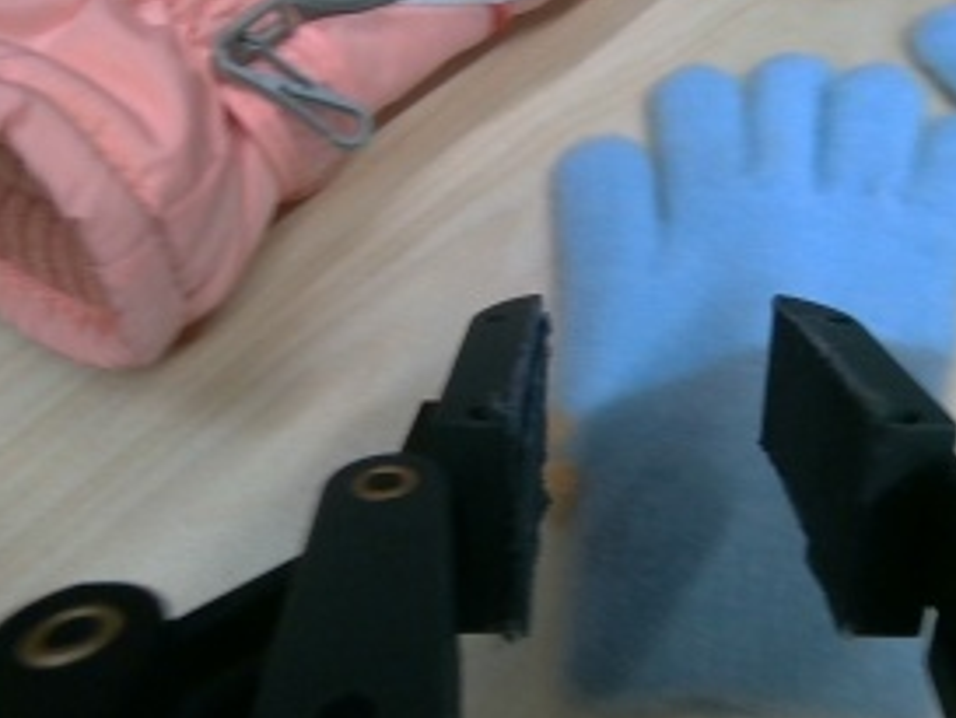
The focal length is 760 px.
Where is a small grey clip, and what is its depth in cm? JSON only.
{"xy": [250, 40], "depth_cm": 12.5}
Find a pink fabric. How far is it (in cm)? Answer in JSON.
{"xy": [78, 173], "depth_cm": 9.8}
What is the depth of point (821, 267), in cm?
14.1
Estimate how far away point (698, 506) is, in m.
0.12
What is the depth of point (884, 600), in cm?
7.6
